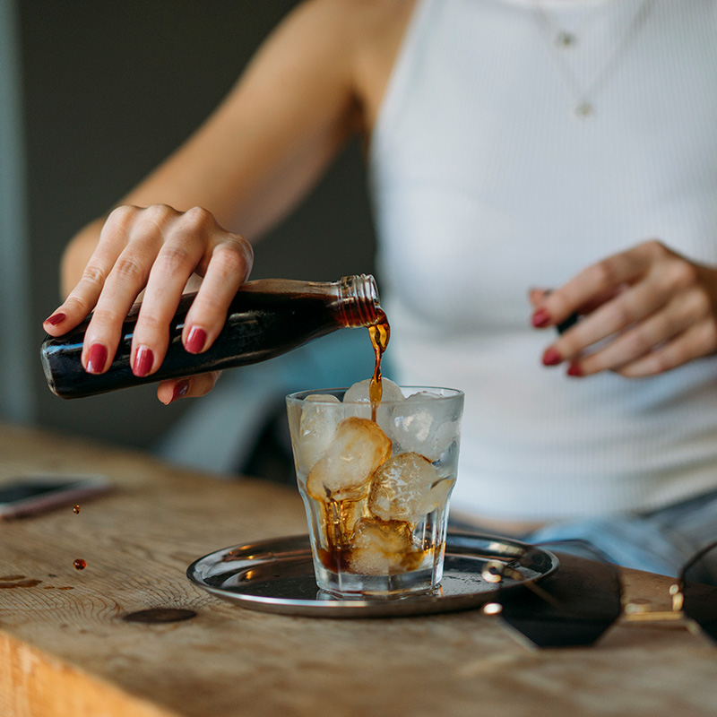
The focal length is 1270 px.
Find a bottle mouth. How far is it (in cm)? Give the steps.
Pixel: (359, 300)
Edge pixels: (357, 274), (361, 325)
Size in pixels = sqrt((361 - 357)**2 + (325 - 274)**2) = 51 px
Physical size ~ 2.5 cm
Distance = focal length * physical size / size in pixels = 1270 * 2.5 / 51 = 62.3 cm
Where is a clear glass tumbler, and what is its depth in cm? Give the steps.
Pixel: (376, 483)
Edge pixels: (378, 594), (384, 379)
Size in pixels = sqrt((384 - 378)**2 + (594 - 379)**2) = 215 px
Physical size ~ 9.9 cm
Distance = focal length * physical size / size in pixels = 1270 * 9.9 / 215 = 58.5 cm
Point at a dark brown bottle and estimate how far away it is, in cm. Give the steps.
Pixel: (237, 341)
Edge pixels: (46, 376), (376, 296)
Size in pixels = sqrt((376 - 46)**2 + (376 - 296)**2) = 340 px
Physical size ~ 16.7 cm
Distance = focal length * physical size / size in pixels = 1270 * 16.7 / 340 = 62.4 cm
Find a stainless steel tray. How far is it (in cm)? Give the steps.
Pixel: (299, 589)
Edge pixels: (192, 581), (555, 570)
Size in pixels = sqrt((555 - 192)**2 + (581 - 570)**2) = 363 px
Physical size ~ 17.5 cm
Distance = focal length * physical size / size in pixels = 1270 * 17.5 / 363 = 61.2 cm
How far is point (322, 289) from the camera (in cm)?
62.8
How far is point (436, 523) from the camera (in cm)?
59.7
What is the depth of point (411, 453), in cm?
58.2
